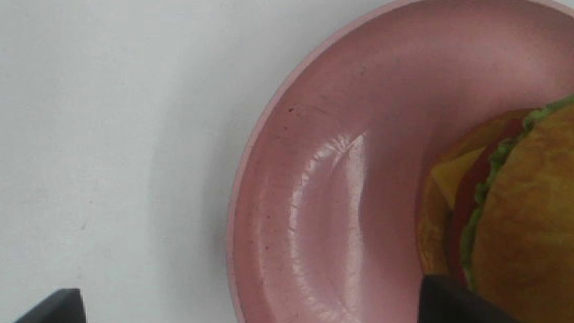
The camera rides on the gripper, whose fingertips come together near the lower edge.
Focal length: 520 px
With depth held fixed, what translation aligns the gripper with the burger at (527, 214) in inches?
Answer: right 3.6 inches; up 0.1 inches
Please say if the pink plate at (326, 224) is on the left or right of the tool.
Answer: right
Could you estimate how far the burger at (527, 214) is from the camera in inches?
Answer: around 6.6 inches
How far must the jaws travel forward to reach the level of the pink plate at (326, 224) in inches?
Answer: around 4.5 inches
